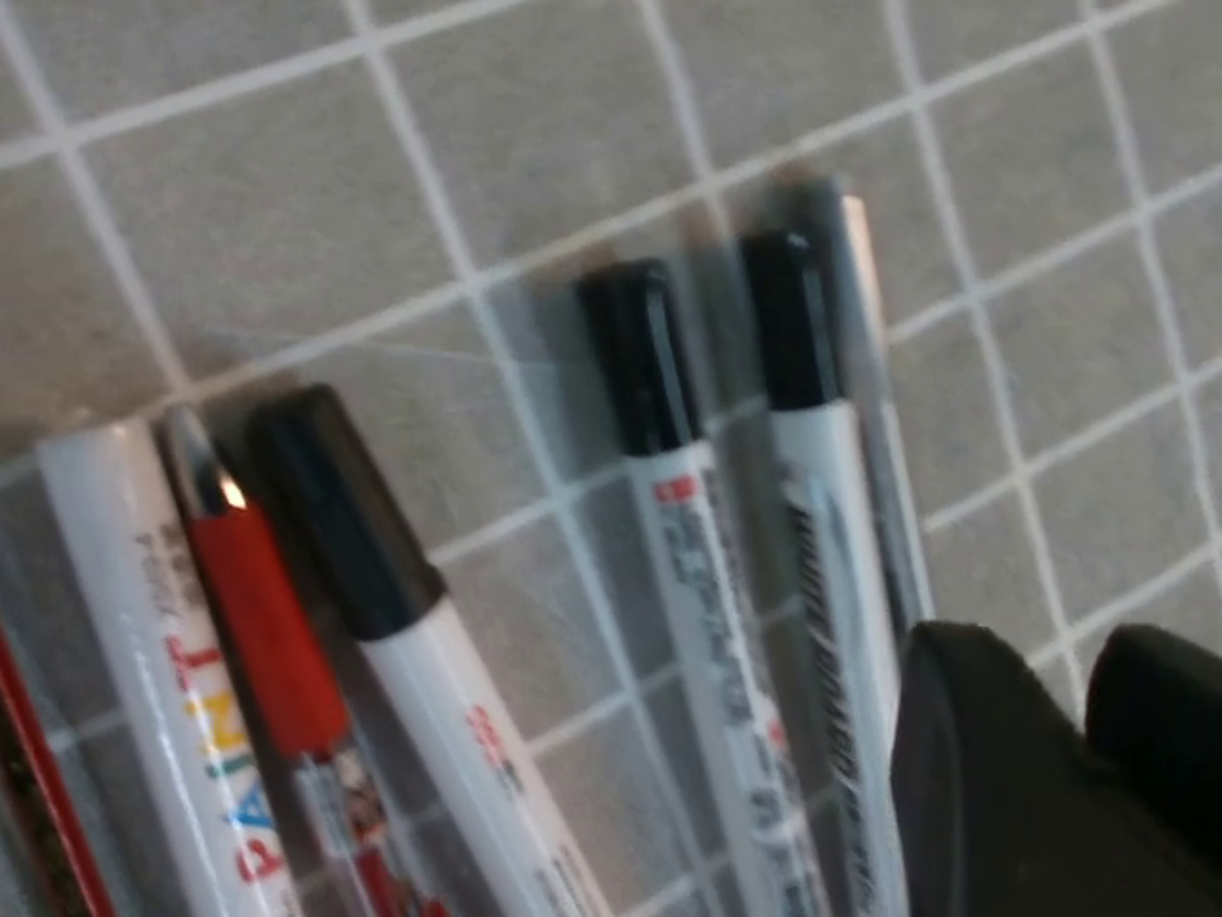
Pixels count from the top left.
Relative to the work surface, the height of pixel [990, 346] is 0.00 m.
